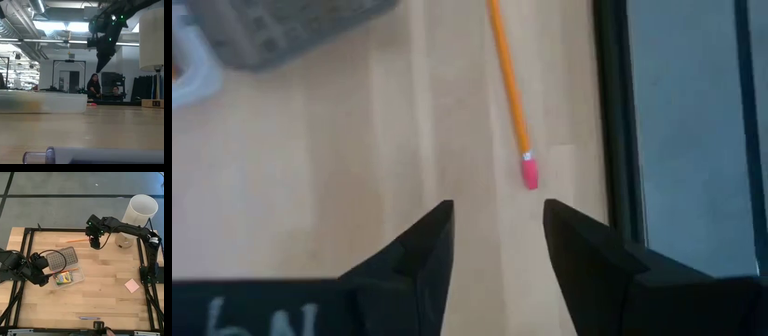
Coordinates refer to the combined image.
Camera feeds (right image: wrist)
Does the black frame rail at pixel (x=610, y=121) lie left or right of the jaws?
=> Right.
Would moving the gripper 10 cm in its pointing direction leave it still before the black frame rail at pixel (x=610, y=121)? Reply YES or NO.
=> YES.
